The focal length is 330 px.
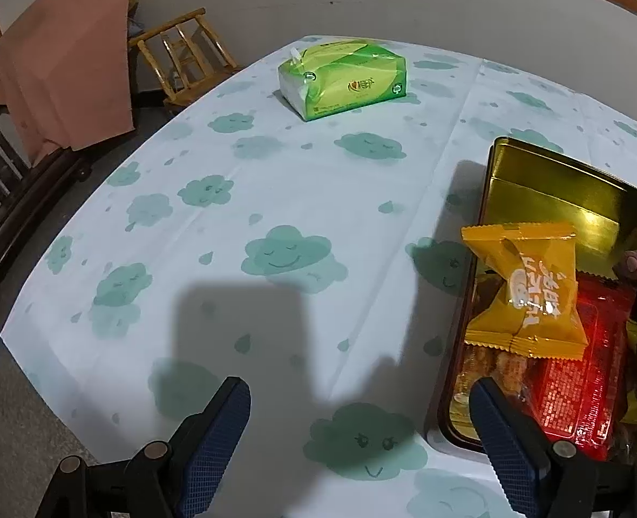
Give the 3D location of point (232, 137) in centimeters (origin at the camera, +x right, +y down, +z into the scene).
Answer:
(-10.2, -14.3, 36.5)

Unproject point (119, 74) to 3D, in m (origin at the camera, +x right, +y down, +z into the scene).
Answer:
(-1.154, -1.062, 1.424)

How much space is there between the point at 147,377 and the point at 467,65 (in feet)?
1.95

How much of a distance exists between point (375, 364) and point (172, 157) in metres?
0.33

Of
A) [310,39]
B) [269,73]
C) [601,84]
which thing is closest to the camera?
[269,73]

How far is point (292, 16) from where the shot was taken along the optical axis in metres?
1.16

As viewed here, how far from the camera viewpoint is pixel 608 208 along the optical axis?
21.7 centimetres

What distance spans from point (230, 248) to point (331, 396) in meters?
0.14

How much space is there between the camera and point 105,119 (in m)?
1.50

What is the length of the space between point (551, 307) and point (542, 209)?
16.2 centimetres

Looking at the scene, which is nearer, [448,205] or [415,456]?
[415,456]

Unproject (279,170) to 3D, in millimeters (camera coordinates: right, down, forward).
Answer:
(-39, -85, 311)

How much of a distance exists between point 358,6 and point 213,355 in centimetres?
133.0

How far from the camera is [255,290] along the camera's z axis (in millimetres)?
234

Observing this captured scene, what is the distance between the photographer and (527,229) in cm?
15.5

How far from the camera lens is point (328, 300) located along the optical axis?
220 mm

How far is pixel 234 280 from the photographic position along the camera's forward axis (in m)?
0.24

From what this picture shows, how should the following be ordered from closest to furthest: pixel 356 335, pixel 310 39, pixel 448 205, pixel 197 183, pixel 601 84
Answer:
pixel 356 335, pixel 448 205, pixel 197 183, pixel 310 39, pixel 601 84

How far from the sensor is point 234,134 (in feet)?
1.21

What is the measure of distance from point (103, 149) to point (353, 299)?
2.30m

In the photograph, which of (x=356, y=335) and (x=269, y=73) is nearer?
(x=356, y=335)

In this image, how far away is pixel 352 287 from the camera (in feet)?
0.73
